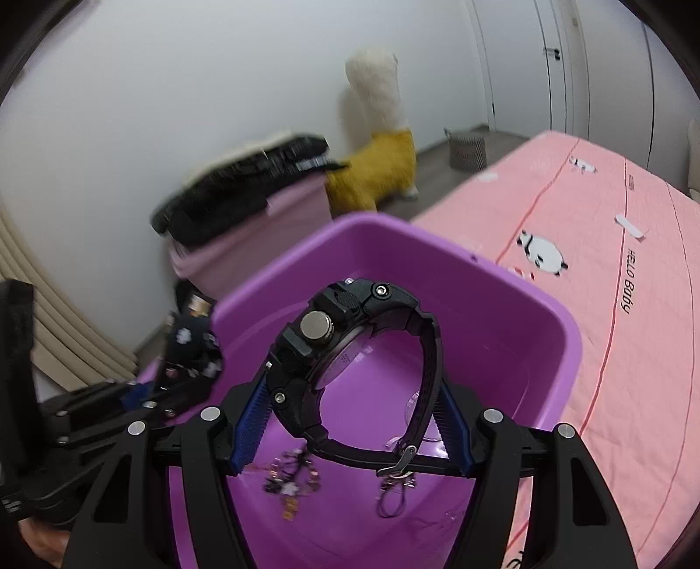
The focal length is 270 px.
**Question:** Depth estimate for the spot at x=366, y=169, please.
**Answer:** 47.8 inches

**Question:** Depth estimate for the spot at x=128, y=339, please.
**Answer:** 46.3 inches

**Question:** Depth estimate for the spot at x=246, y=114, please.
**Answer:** 40.4 inches

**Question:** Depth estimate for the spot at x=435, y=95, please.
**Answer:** 65.1 inches

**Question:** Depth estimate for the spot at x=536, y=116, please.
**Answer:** 64.2 inches

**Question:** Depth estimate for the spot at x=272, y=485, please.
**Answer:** 10.4 inches

